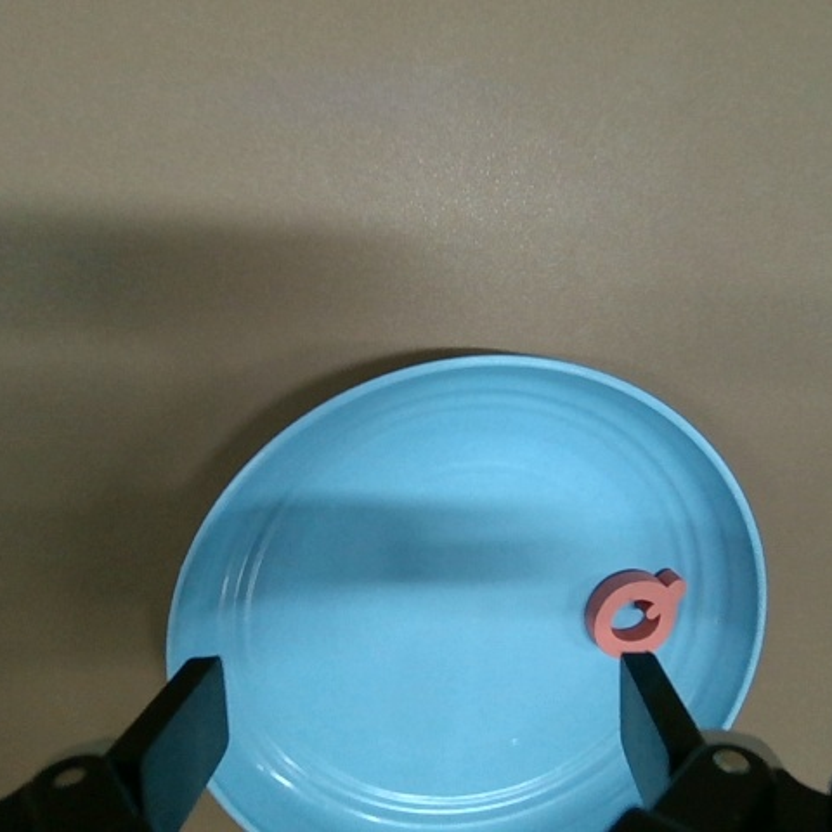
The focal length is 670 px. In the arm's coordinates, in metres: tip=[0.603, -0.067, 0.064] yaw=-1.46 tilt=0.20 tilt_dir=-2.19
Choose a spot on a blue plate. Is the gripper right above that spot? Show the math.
Blue plate: at (389, 579)
Going straight down, the gripper lands at: (404, 548)
Error right in the picture ≈ -0.005 m
Error up in the picture ≈ -0.011 m
Picture right, in the arm's axes = (cos(yaw), sin(yaw)) = (cos(-1.46), sin(-1.46)) = (0.111, -0.994)
Picture up, in the arm's axes = (-sin(yaw), cos(yaw)) = (0.994, 0.111)
Move = error right × picture right + error up × picture up = -0.005 × (0.111, -0.994) + (-0.011) × (0.994, 0.111) = (-0.011, 0.004) m
Goal = tip + move = (0.603, -0.067) + (-0.011, 0.004) = (0.592, -0.063) m
Length of the move = √((-0.011)² + 0.004²) = 0.012 m
Lined up (within 0.02 m)? 0.012 < 0.02, so yes
